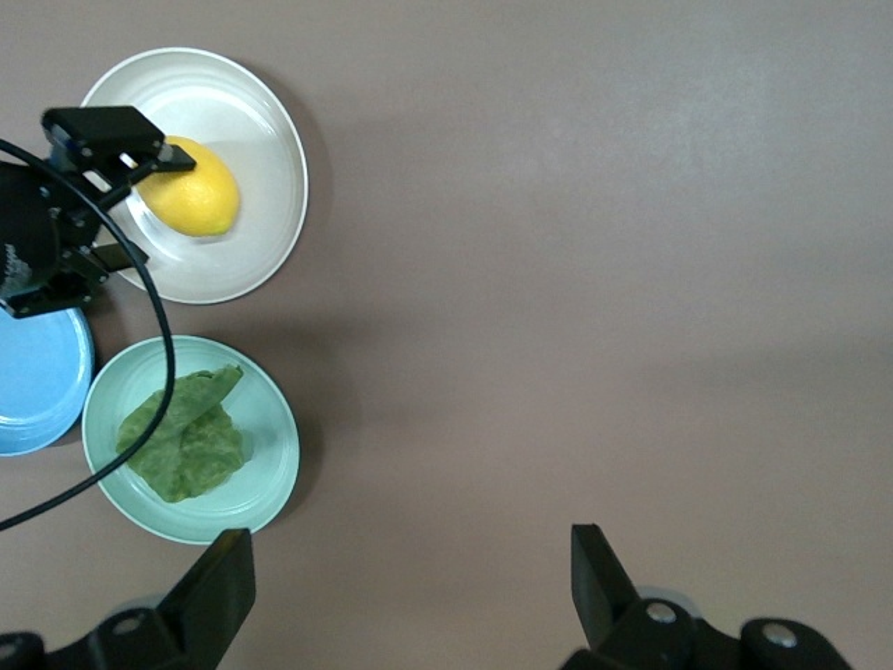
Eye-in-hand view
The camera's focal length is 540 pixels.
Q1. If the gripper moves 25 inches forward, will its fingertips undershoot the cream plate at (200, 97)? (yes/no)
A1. No

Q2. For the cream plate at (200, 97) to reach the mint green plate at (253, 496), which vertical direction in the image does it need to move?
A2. Down

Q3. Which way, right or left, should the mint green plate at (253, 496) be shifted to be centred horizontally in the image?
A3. Right

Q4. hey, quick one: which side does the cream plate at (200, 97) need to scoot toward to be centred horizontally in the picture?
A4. Right

